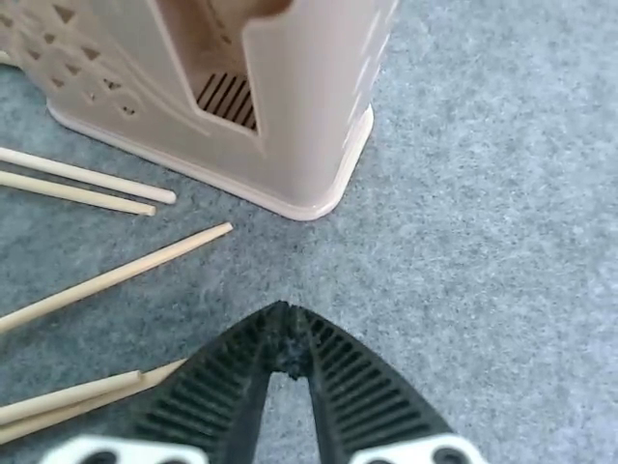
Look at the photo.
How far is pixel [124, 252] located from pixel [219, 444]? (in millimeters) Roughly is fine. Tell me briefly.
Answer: Roughly 121 mm.
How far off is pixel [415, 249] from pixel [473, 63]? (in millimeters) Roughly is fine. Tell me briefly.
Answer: That's roughly 100 mm.
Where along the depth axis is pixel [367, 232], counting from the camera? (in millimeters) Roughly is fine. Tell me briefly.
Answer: The depth is 185 mm.
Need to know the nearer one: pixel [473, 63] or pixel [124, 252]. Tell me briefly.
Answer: Pixel [124, 252] is nearer.
